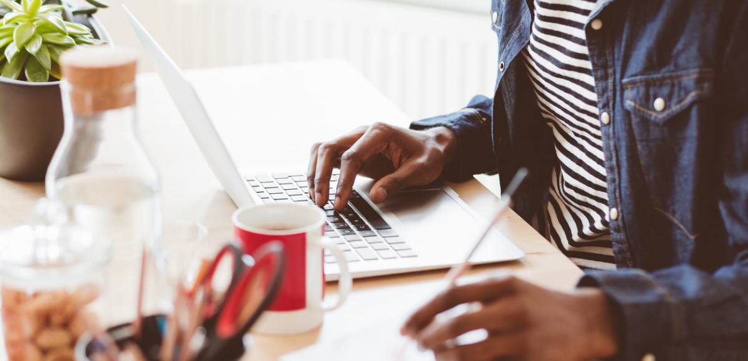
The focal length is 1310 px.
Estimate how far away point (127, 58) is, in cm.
91.1
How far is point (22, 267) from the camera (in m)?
0.91
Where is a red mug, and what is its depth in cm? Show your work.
Pixel: (298, 266)
Edges: (275, 203), (311, 328)
Apparent span = sqrt((311 - 275)^2 + (328 - 203)^2) = 130 px
Actual span ≈ 10.4 cm
Depth = focal length * actual span / apparent span = 1310 * 10.4 / 130 = 104.8 cm
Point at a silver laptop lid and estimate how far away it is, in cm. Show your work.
Pixel: (194, 116)
Edges: (123, 4), (247, 205)
Apparent span = sqrt((247 - 123)^2 + (205 - 4)^2) = 236 px
Actual span ≈ 22.1 cm
Depth = focal length * actual span / apparent span = 1310 * 22.1 / 236 = 122.7 cm
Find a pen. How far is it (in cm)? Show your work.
Pixel: (487, 228)
Edges: (447, 287), (527, 170)
Apparent span = sqrt((527 - 447)^2 + (287 - 170)^2) = 142 px
Actual span ≈ 10.0 cm
Depth = focal length * actual span / apparent span = 1310 * 10.0 / 142 = 92.3 cm
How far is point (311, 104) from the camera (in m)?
1.67
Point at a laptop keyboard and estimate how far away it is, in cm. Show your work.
Pixel: (340, 223)
Edges: (244, 177), (415, 256)
Apparent span = sqrt((415 - 244)^2 + (256 - 177)^2) = 188 px
Actual span ≈ 17.9 cm
Depth = focal length * actual span / apparent span = 1310 * 17.9 / 188 = 124.7 cm
